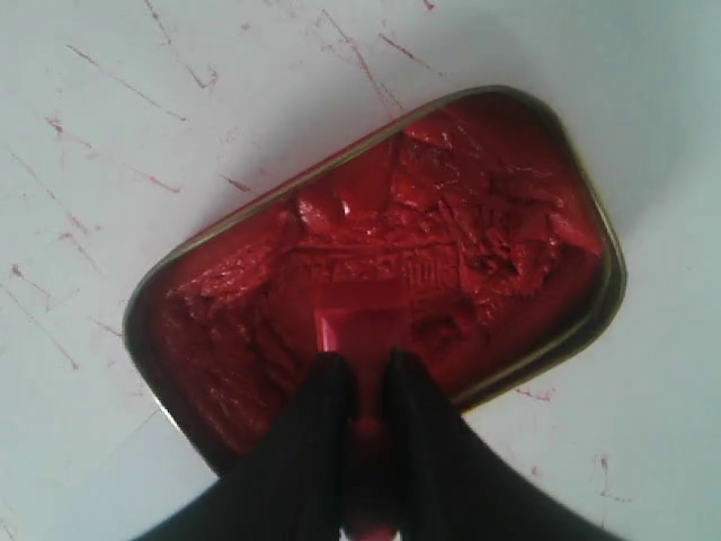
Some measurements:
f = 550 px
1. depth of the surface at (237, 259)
0.156 m
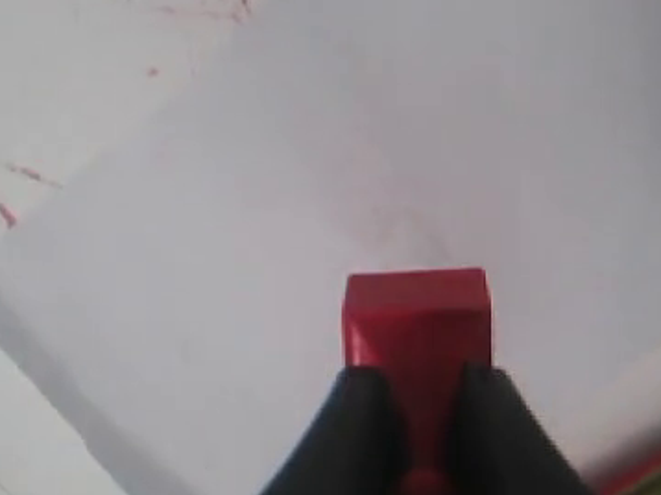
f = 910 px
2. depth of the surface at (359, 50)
0.180 m
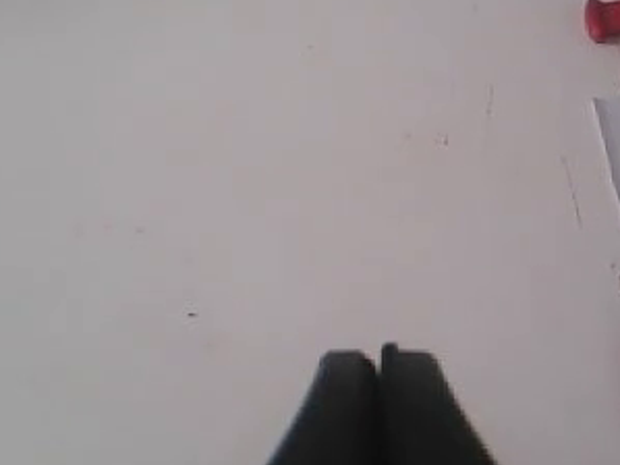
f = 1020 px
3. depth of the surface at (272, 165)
0.484 m
